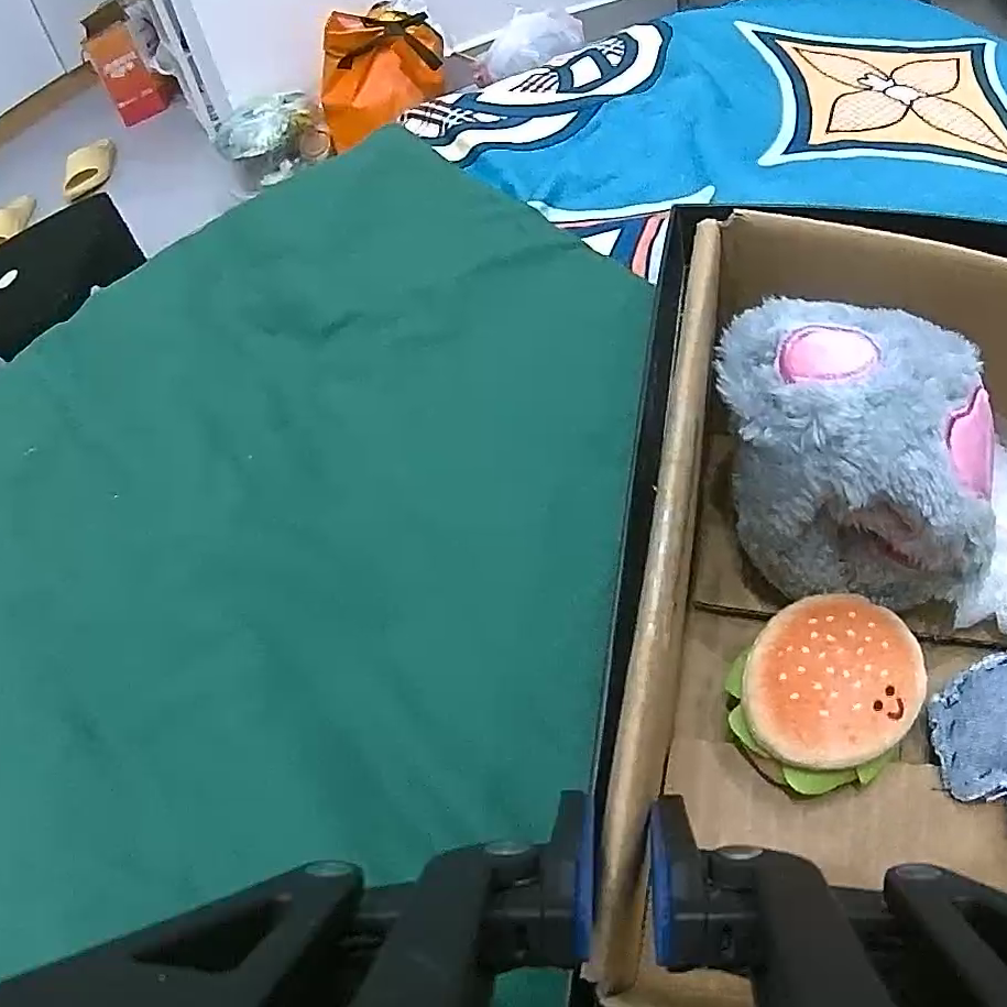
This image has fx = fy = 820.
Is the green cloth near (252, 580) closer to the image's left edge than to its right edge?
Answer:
yes
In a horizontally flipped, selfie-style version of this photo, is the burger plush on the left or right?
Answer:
left
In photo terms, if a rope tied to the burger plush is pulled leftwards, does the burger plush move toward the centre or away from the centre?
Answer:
toward the centre
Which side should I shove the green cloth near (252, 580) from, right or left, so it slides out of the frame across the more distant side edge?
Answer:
left
